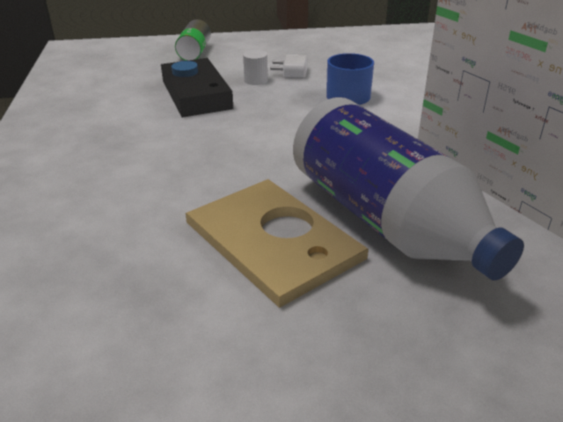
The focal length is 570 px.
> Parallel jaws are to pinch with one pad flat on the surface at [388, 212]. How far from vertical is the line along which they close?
79 degrees
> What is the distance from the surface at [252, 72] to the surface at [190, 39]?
4.3 in
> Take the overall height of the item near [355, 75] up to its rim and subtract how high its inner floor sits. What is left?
1.3 in
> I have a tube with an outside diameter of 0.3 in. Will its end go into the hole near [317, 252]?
yes
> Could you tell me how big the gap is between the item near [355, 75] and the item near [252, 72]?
2.9 in
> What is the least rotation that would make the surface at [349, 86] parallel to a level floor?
89 degrees
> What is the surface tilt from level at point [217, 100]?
90 degrees
